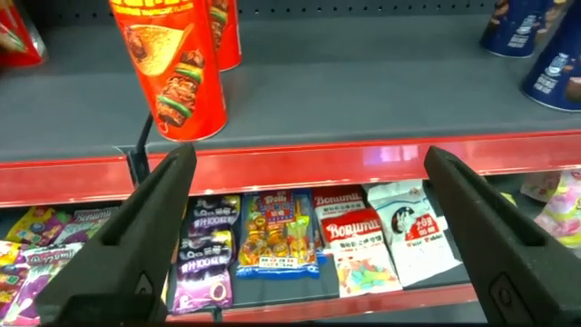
Distance of pixel (398, 163) relative to the red can near (177, 73), in centimetres? No need to be exact. Format: JSON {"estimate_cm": 20}
Pixel (282, 185) or the red can near (177, 73), which one's closer? Format: JSON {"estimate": "red can near (177, 73)"}
Give me the range from the camera to pixel (398, 163). [centimetres] No need to be exact. Format: JSON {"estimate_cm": 28}
